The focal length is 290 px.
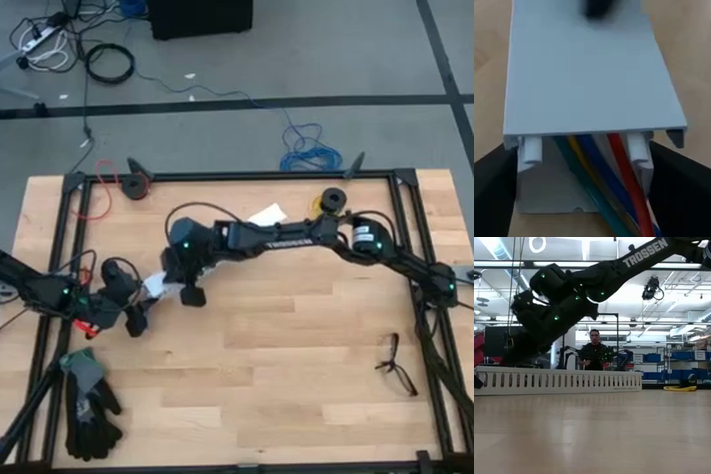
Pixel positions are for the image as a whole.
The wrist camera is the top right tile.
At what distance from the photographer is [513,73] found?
0.088m

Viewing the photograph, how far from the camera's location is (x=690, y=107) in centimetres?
14.4

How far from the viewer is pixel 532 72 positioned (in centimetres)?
8.9

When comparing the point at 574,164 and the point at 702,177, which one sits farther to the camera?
the point at 574,164

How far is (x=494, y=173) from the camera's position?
7.6cm

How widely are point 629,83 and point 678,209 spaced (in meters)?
0.039

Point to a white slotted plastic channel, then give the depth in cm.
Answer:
[545,191], 11.1 cm

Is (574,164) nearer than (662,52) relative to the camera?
Yes

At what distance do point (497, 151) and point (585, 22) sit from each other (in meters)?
0.056

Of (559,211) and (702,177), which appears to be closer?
(702,177)

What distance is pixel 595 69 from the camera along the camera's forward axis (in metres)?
0.093

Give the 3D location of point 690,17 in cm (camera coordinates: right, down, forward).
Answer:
(6.1, -6.4, 18.5)

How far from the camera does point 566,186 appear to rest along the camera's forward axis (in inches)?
4.45

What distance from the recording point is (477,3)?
0.172 m

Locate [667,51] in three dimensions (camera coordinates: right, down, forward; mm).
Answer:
(41, -38, 165)

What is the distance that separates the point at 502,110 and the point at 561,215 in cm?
5.5

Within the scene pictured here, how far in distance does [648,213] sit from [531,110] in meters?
0.051

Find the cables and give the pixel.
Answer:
(613, 187)

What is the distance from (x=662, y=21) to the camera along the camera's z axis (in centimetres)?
17.9
